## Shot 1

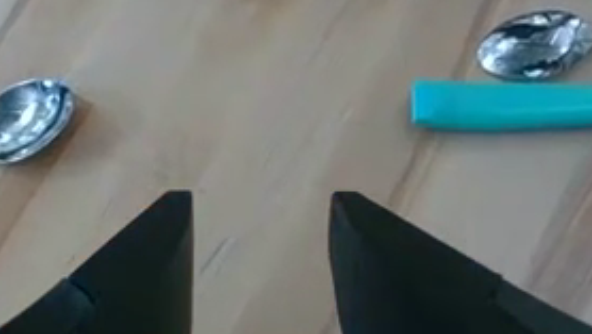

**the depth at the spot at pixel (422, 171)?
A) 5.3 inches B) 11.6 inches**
B

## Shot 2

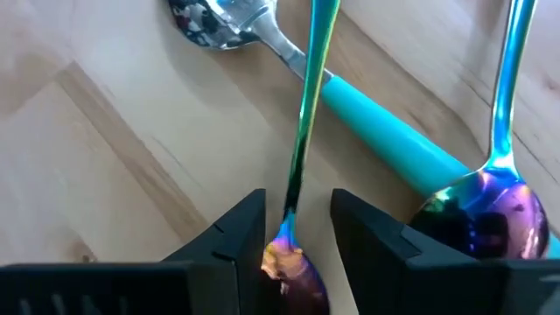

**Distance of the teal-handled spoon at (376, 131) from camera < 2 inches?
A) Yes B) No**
B

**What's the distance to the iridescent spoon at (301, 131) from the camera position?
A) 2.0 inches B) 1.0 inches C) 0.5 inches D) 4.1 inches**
D

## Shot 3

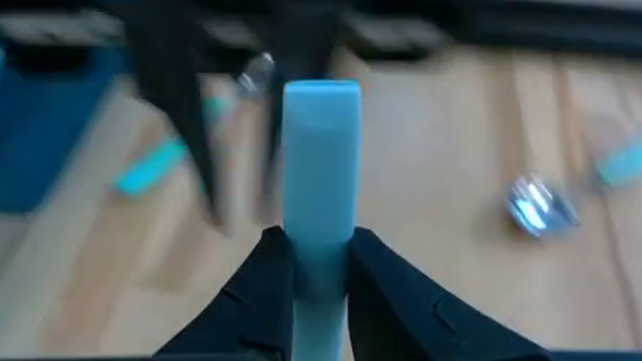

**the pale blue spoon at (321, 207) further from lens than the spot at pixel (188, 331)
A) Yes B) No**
A

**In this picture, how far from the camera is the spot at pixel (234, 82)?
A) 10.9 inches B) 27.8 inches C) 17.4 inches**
C

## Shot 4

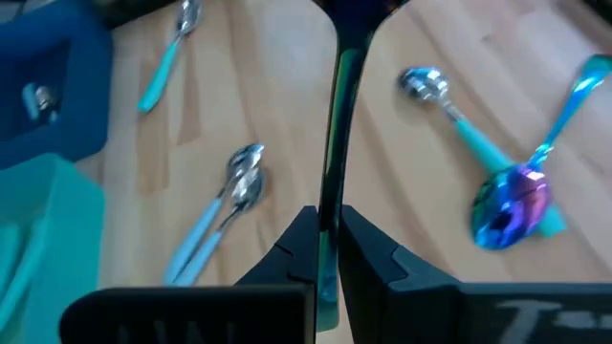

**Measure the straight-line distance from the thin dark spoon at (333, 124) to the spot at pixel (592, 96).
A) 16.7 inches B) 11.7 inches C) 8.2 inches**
B

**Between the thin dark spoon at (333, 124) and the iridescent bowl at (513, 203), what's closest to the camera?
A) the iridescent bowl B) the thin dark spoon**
B

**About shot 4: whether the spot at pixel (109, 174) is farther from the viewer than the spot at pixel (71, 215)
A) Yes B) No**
A

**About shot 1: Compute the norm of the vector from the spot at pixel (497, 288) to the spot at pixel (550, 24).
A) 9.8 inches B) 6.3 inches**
A

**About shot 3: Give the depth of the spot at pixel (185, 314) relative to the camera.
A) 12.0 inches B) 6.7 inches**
A

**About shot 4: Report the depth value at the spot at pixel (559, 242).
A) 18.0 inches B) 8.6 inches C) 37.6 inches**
B

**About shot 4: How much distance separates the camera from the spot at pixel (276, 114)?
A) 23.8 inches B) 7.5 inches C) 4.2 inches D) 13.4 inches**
D

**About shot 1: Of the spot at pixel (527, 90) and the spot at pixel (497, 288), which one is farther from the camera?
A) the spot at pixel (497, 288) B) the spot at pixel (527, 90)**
B

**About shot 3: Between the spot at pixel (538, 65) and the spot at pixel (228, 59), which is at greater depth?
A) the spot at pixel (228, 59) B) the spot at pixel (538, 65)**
B

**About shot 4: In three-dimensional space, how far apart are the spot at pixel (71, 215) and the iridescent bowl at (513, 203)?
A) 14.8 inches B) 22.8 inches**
A

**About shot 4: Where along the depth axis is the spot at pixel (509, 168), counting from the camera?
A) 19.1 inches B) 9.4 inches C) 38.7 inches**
B

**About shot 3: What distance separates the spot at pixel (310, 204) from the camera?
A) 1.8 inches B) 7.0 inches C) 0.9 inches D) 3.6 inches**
D

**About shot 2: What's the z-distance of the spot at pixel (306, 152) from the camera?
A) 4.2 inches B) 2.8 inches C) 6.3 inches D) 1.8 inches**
A

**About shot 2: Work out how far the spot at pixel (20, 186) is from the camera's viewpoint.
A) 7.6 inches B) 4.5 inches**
B

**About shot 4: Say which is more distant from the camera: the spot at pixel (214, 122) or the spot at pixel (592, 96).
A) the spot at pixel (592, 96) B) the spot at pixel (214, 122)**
B

